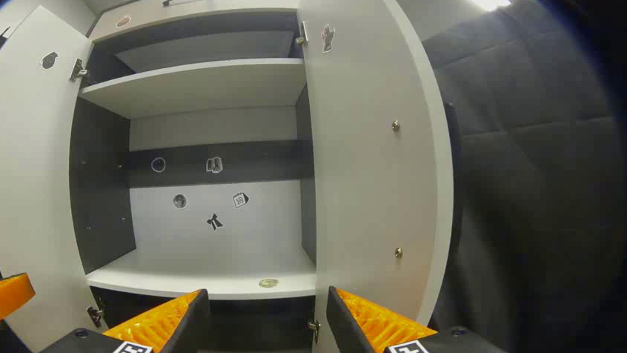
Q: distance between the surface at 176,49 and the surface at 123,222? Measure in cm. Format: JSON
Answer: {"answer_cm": 54.9}
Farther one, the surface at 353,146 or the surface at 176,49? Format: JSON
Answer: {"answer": "surface at 176,49"}
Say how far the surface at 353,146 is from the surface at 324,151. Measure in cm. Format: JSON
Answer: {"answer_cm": 9.4}
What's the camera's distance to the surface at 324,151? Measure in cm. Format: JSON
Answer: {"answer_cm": 32.4}
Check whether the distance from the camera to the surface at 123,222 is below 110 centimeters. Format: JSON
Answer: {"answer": true}
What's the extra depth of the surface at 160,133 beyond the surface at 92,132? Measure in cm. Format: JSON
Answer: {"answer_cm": 20.9}
